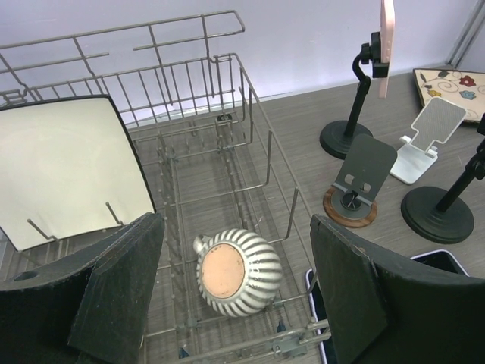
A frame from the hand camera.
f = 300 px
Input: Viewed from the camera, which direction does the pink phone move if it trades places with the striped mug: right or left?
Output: Left
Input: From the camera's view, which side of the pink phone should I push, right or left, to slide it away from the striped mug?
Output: Left
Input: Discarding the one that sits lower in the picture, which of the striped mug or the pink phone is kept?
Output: The pink phone
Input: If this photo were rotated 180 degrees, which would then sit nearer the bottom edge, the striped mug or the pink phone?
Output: The pink phone
